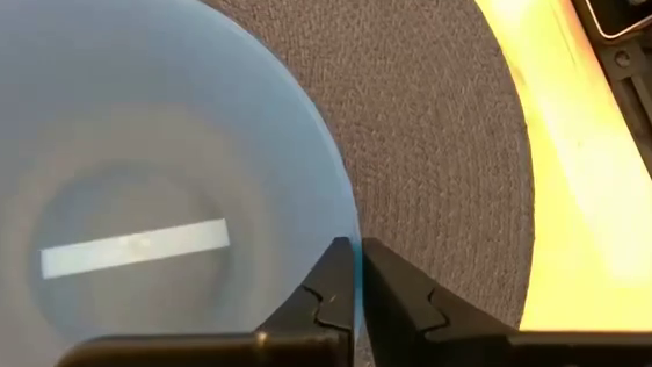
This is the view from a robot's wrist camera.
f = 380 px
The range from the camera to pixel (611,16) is 7.3 inches.
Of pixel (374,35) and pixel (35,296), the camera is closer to pixel (35,296).
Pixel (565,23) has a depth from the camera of 8.2 inches.
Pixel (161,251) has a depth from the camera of 6.3 inches.
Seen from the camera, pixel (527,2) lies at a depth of 8.3 inches.
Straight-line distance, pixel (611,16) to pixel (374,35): 4.6 inches.
